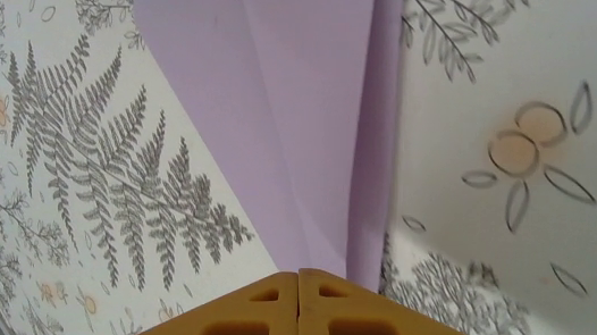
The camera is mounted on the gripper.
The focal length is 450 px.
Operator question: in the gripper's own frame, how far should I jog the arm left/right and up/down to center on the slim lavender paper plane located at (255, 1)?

1 cm left, then 5 cm up.

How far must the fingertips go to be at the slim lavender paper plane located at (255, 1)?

Approximately 8 cm.

